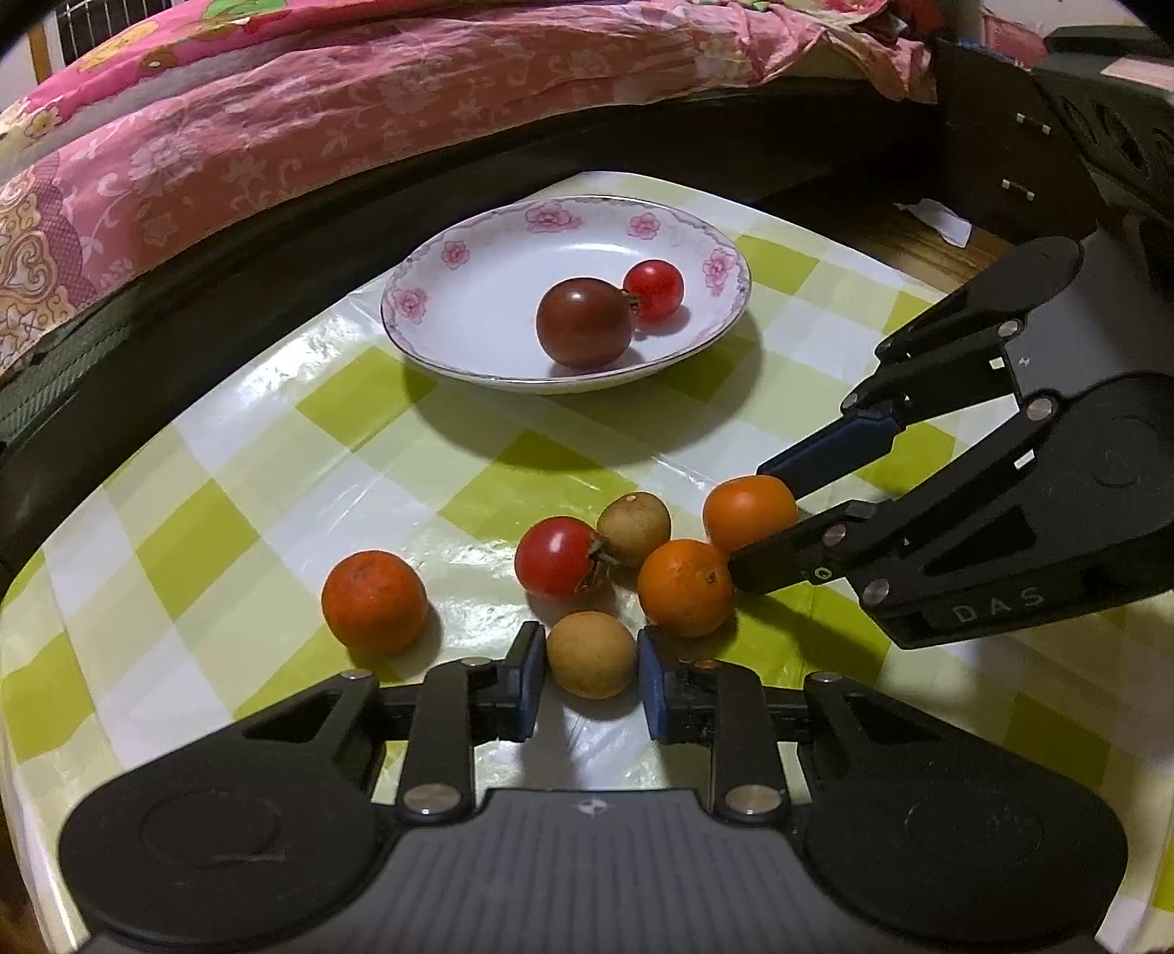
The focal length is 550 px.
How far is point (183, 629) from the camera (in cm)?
16.9
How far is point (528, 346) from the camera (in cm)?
25.1
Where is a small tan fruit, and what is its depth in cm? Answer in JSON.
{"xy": [591, 654], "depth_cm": 14.4}
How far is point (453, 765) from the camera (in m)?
0.07
